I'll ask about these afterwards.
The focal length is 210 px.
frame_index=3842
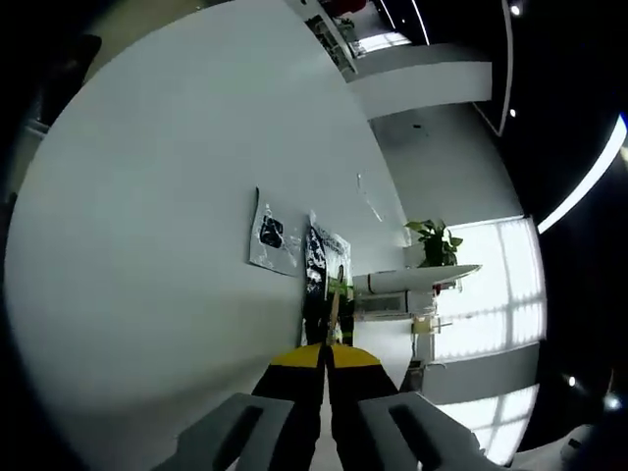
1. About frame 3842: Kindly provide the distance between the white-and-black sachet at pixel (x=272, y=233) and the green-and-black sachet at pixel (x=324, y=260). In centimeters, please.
8 cm
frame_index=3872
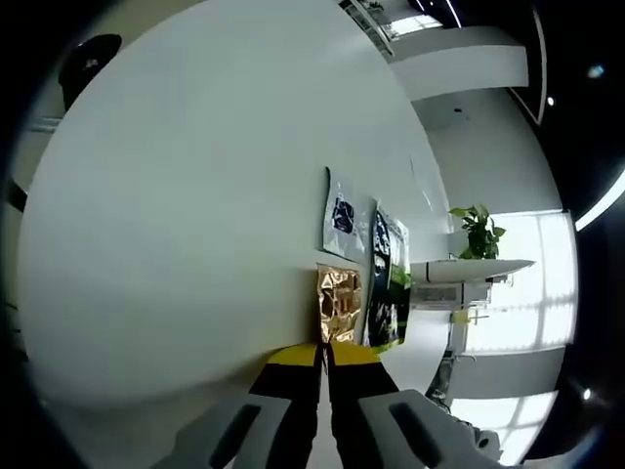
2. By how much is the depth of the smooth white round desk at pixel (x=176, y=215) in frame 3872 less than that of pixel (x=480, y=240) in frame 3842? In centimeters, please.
202 cm
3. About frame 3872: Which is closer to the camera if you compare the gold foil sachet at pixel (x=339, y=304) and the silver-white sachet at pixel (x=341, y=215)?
The gold foil sachet
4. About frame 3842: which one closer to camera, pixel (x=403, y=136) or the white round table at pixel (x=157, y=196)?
The white round table at pixel (x=157, y=196)
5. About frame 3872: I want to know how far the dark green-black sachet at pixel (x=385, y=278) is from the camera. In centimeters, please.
19 cm
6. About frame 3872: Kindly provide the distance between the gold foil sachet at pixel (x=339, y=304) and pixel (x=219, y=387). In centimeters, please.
9 cm
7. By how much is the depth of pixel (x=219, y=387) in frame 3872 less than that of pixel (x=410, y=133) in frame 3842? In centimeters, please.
255 cm
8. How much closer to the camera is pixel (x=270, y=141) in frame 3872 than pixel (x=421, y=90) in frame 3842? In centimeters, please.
163 cm
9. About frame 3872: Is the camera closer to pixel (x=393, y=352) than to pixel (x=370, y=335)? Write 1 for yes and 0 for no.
0
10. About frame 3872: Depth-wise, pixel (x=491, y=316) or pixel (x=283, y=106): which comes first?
Pixel (x=283, y=106)
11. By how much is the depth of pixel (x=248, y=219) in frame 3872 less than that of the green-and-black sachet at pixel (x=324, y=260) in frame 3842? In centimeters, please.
13 cm
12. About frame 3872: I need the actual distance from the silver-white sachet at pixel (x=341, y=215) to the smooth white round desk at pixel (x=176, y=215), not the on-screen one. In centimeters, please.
12 cm
